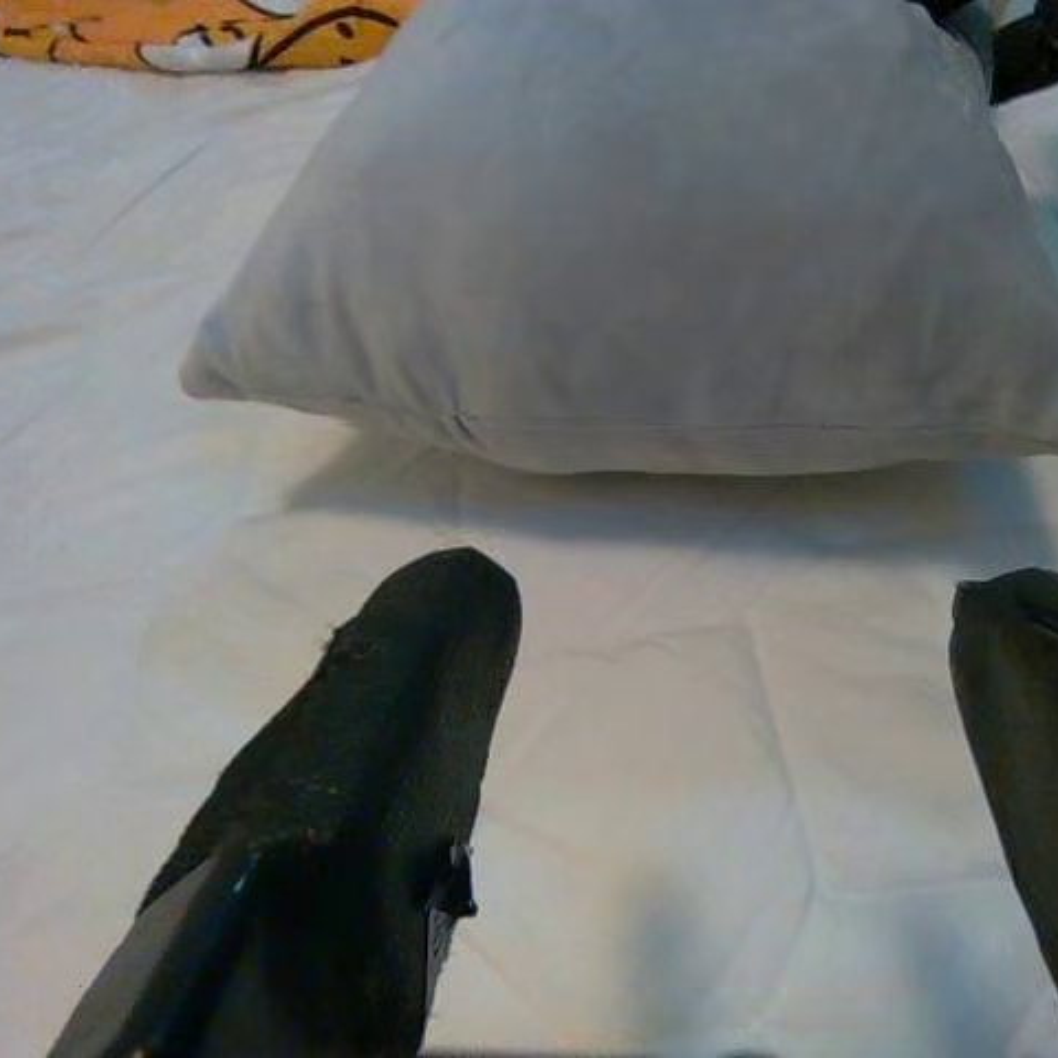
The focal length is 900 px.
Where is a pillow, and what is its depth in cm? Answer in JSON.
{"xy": [668, 243], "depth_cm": 22.1}
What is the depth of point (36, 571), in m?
0.332
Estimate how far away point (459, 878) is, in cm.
8.1
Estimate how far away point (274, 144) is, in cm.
51.8
